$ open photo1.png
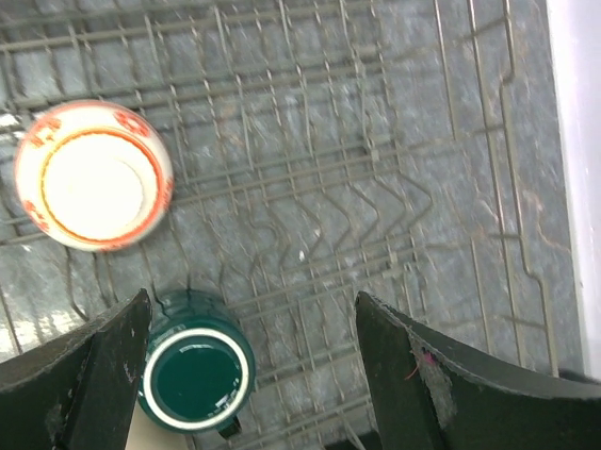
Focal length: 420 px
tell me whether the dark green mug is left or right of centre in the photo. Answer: left
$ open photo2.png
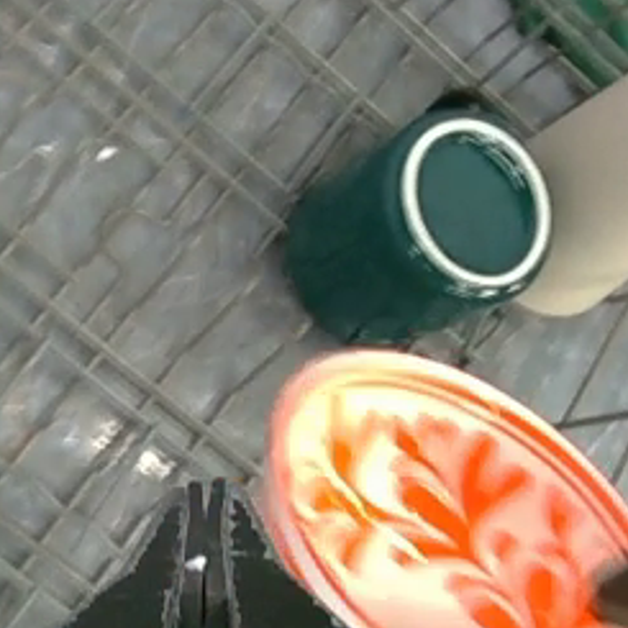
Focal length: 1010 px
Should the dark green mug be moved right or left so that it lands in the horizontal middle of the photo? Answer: left
